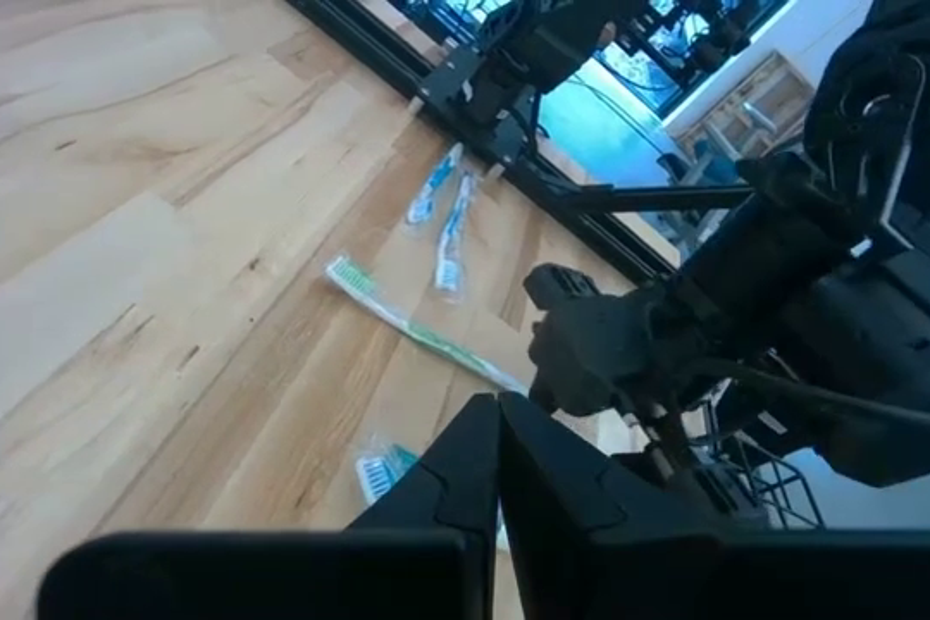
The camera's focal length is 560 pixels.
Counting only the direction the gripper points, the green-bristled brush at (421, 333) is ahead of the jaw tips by 26.0 cm.
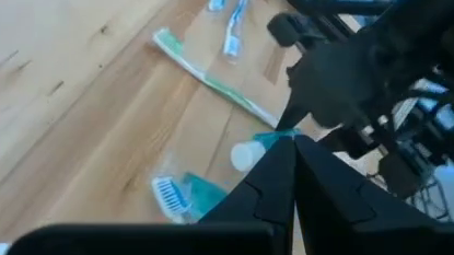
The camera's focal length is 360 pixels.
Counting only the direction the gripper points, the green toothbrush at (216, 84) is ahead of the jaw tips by 26.1 cm.
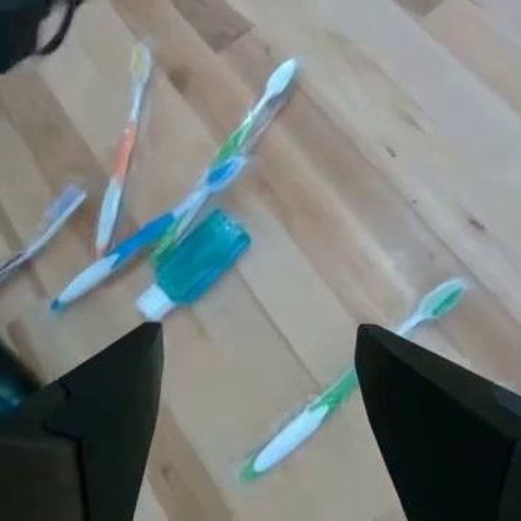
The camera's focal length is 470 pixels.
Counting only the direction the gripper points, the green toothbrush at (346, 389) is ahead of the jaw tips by 15.8 cm.
